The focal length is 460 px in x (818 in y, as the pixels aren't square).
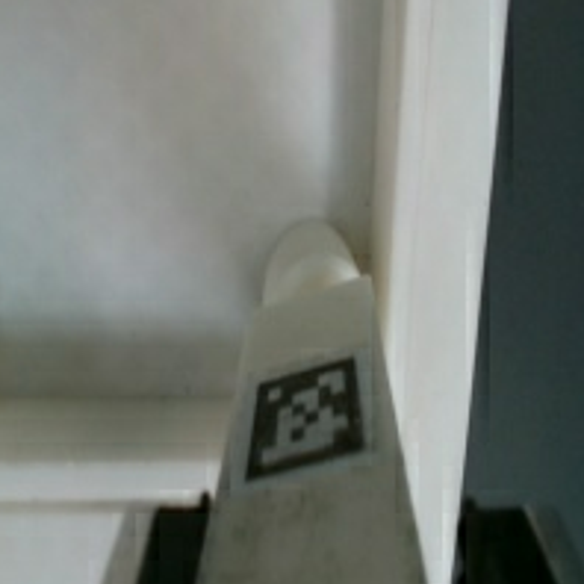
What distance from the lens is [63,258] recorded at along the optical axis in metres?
0.149

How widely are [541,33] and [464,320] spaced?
6.4 cm

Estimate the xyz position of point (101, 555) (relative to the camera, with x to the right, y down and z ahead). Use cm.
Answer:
(-5.5, 4.3, 13.8)

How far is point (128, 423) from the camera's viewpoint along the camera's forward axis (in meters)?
0.147

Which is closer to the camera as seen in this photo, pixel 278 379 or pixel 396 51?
pixel 278 379

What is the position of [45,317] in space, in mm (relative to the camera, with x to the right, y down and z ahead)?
(-78, 4, 151)

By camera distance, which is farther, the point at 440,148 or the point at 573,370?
the point at 573,370

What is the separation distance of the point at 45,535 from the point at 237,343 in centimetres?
6.4

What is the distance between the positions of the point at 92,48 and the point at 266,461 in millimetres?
100

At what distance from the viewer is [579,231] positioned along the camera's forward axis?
16.6 cm

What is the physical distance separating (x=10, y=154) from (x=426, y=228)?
124mm

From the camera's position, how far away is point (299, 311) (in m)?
0.110

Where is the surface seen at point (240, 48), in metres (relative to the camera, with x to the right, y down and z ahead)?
(-0.016, -0.042, 0.144)

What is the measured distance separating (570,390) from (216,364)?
0.133 m

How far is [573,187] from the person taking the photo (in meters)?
0.163

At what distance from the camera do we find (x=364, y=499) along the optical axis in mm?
69

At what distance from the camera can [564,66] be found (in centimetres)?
15.6

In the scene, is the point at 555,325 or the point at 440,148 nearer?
the point at 440,148

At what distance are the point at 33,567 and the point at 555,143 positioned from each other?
183 mm

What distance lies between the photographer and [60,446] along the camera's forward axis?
137 mm

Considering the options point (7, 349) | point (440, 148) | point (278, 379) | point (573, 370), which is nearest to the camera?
point (278, 379)

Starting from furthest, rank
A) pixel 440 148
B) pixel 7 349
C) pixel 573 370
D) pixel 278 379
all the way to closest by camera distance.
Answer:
1. pixel 573 370
2. pixel 7 349
3. pixel 440 148
4. pixel 278 379

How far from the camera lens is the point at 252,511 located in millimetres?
72
